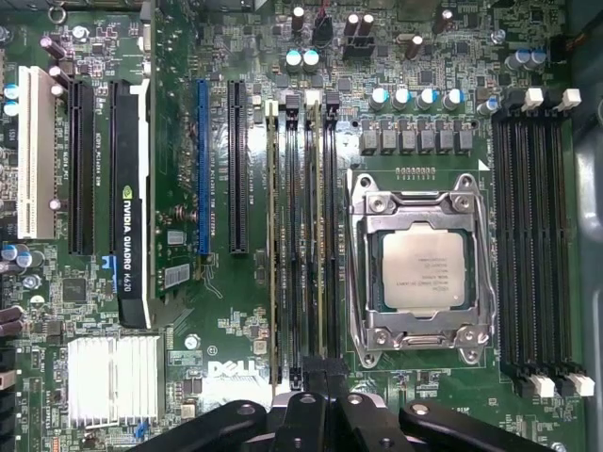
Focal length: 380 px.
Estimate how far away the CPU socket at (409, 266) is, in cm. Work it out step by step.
Real span ≈ 7.7 cm
Opposite edges: (345, 269), (488, 264)
Span in the image = √((488 − 345)² + (269 − 264)²) = 143 px
Depth = focal length × real span ÷ span in the image = 380 × 7.7 ÷ 143 = 20.5 cm
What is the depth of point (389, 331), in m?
0.19
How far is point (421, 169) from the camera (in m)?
0.20
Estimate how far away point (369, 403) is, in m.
0.11
